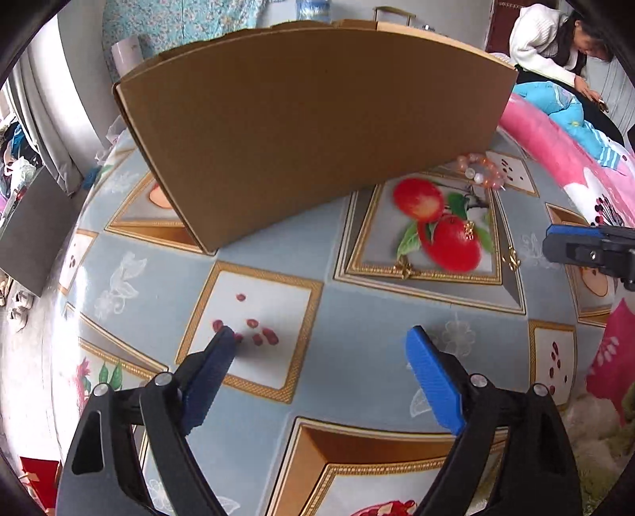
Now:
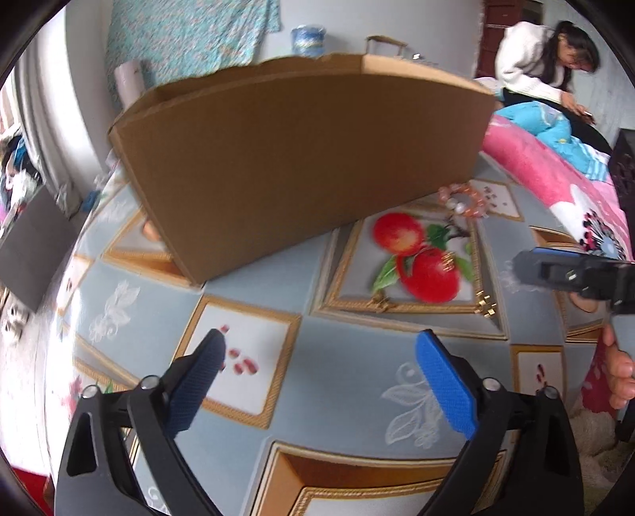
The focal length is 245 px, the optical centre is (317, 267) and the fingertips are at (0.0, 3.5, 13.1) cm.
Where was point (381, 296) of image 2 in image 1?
[404, 263]
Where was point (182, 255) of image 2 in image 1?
[192, 221]
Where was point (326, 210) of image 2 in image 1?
[348, 171]
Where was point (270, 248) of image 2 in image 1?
[287, 211]
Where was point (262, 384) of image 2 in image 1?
[283, 356]
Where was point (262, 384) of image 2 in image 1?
[283, 355]
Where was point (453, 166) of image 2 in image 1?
[471, 137]
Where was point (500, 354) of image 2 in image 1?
[518, 329]
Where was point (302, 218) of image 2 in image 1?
[322, 179]
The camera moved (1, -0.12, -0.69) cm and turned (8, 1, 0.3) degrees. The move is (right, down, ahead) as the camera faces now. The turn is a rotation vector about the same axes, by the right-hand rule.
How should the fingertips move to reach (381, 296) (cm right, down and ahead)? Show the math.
Match in image 1: (404, 263)
Lens distortion: too large to triangulate
Estimated depth ≈ 14.3 cm
Right of the camera = (x - centre x) · depth / focal length = (381 - 317) · 14.3 / 245 = 3.7 cm
Down from the camera = (y - centre y) · depth / focal length = (296 - 267) · 14.3 / 245 = 1.7 cm
From the fingertips = (right, down, depth) - fingertips = (3.7, 1.7, 14.3) - (0.0, 3.5, 13.1) = (3.7, -1.8, 1.2) cm
Between the fingers? no
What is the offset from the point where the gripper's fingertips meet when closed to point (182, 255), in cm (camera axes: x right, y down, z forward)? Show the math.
Match in image 1: (192, 221)
Lens distortion: too large to triangulate
Estimated depth ≈ 12.2 cm
Right of the camera ≈ -7.6 cm
Down from the camera ≈ -0.7 cm
From the fingertips = (right, down, depth) - fingertips = (-7.6, -0.7, 12.2) - (0.0, 3.5, 13.1) = (-7.6, -4.2, -0.9) cm
Between the fingers? no
